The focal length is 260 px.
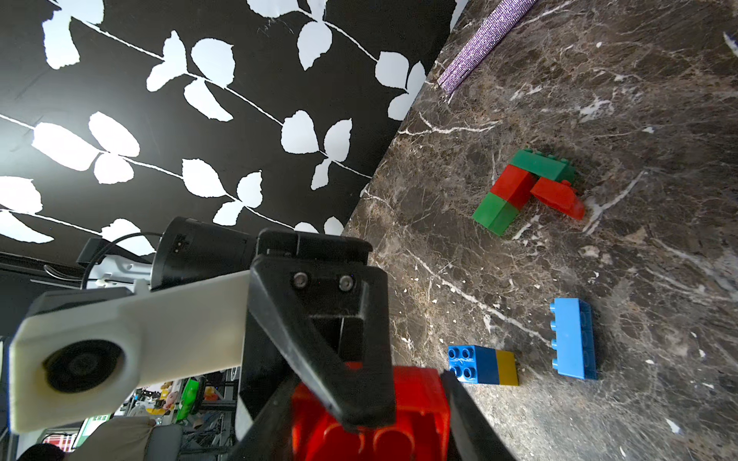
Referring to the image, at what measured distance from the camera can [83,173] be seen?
21.44 inches

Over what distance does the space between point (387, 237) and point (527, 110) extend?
0.309m

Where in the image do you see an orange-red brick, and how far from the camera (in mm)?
(558, 198), 272 mm

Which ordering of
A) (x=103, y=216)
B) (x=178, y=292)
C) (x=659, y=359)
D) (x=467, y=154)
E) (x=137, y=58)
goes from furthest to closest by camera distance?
(x=103, y=216)
(x=137, y=58)
(x=467, y=154)
(x=659, y=359)
(x=178, y=292)

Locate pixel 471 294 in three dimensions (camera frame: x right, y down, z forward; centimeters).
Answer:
(14.6, 7.4, 35.6)

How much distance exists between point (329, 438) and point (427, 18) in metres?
0.771

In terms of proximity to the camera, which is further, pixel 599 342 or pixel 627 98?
pixel 627 98

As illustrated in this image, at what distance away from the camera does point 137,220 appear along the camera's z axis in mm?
619

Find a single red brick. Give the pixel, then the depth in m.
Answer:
[420,415], 0.076 m

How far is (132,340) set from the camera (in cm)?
10.2

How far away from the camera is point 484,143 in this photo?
1.358ft

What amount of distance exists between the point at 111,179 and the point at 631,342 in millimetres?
879

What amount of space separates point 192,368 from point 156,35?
0.626 metres

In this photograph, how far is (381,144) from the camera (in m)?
0.716

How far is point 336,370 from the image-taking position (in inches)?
2.93

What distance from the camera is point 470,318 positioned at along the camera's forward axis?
13.66 inches

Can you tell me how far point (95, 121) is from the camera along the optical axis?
0.511 metres

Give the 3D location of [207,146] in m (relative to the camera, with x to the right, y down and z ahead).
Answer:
(-0.361, -0.193, 0.592)

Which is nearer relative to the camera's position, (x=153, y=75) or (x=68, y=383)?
(x=68, y=383)

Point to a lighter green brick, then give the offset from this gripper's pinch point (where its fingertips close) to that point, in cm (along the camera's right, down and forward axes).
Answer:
[496, 214], offset (16.4, -7.7, 23.1)
